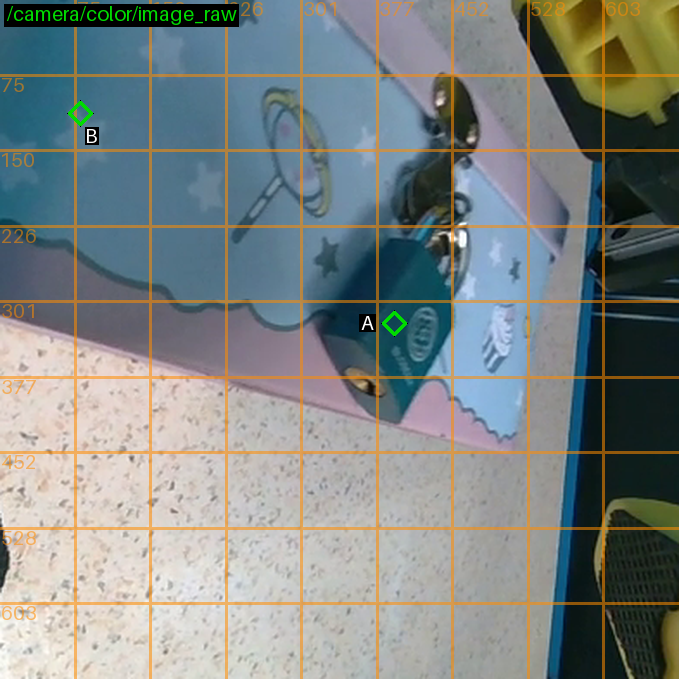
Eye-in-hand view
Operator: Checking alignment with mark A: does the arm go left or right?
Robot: Right, no doubt.
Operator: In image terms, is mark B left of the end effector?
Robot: yes
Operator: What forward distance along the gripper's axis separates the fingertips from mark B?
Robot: About 1.3 centimeters, forward only.
